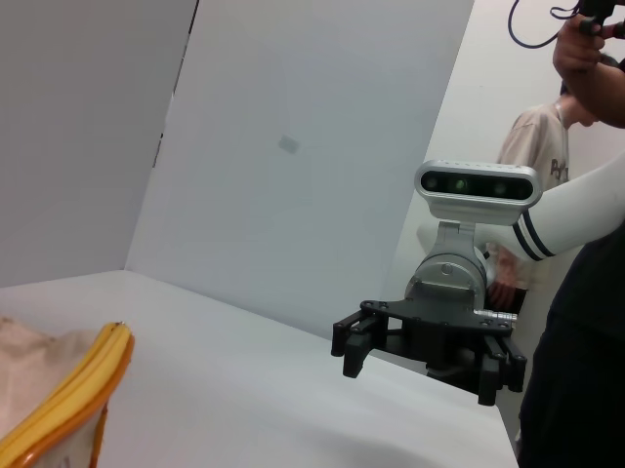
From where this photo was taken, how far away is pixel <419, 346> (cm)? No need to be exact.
Estimated at 43 cm.
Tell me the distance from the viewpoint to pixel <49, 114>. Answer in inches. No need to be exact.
Looks like 27 in.
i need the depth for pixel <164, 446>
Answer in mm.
Somewhere near 463 mm.
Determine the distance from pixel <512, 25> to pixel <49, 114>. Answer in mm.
About 1603 mm.
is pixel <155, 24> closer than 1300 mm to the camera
yep
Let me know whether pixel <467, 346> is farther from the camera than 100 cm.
nope
